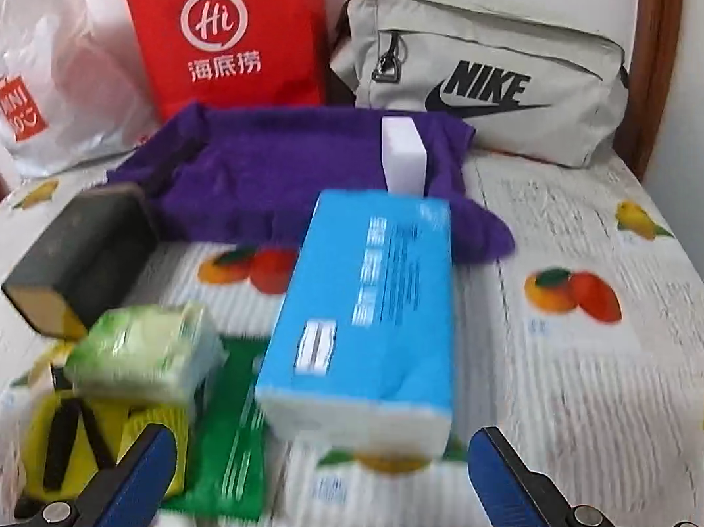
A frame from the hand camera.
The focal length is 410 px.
### I'm curious how wide the blue tissue pack located at x=356, y=372 is. Answer in a sentence.
The width of the blue tissue pack located at x=356, y=372 is 83mm.

### In terms of distance to the camera, which is greater: the light grey Nike pouch located at x=539, y=88 or the blue tissue pack located at x=356, y=372? Answer in a sentence.
Seen from the camera, of the light grey Nike pouch located at x=539, y=88 and the blue tissue pack located at x=356, y=372 the further one is the light grey Nike pouch.

### What's the depth of the green packet located at x=224, y=468 in this frame? Answer in a sentence.
The z-distance from the camera to the green packet located at x=224, y=468 is 187mm.

